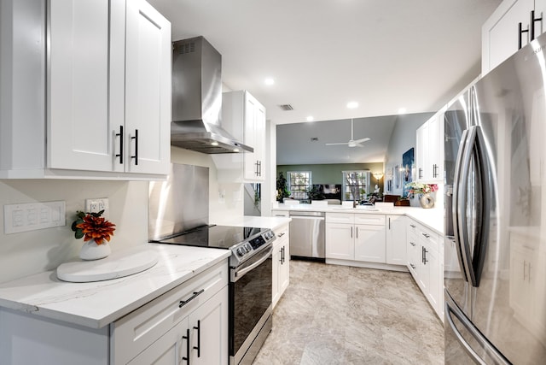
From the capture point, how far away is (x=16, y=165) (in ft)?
2.94

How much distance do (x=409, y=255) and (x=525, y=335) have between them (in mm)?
2944

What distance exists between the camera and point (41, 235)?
1.13 m

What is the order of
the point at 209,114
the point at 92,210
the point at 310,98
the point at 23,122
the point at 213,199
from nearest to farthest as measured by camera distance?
the point at 23,122, the point at 92,210, the point at 209,114, the point at 213,199, the point at 310,98

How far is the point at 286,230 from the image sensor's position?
2.89 metres

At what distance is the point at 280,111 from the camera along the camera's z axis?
3.90m

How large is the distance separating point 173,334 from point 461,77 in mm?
3353

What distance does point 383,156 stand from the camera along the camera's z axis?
37.0 feet

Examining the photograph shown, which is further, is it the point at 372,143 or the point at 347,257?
the point at 372,143

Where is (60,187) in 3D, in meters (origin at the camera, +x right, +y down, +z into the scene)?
(-1.02, 0.02, 1.20)

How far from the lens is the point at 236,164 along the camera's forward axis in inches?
102

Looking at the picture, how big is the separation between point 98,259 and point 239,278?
0.79 metres

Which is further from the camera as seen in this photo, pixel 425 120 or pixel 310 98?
pixel 425 120

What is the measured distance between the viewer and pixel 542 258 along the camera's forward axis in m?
0.79

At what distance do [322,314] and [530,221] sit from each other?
2.13 meters

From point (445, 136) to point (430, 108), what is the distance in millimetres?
2658

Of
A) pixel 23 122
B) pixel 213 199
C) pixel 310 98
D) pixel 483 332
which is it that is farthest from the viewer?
pixel 310 98

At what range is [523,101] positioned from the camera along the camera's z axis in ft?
2.87

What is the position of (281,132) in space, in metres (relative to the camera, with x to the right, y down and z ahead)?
(0.29, -1.77, 8.91)

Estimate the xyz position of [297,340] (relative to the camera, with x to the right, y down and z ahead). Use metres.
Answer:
(0.21, 1.34, 2.13)

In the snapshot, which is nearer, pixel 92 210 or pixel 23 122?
pixel 23 122

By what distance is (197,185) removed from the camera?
2.32 meters

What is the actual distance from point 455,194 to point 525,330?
0.57 m
